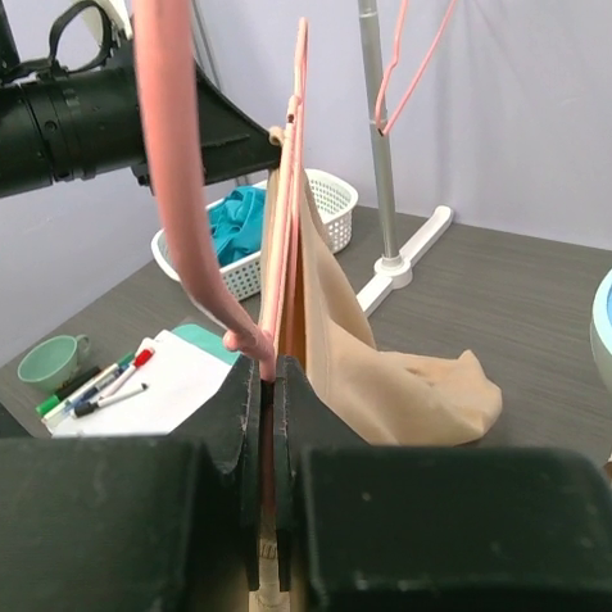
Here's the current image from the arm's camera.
the green cup at pixel 51,362 grip opening: 4.0 in
the green cup at pixel 51,362 / the teal cloth at pixel 236,220 distance: 14.5 in
camera-to-green cup at pixel 51,362 distance: 30.4 in
the teal cloth at pixel 236,220 distance from lens: 33.1 in
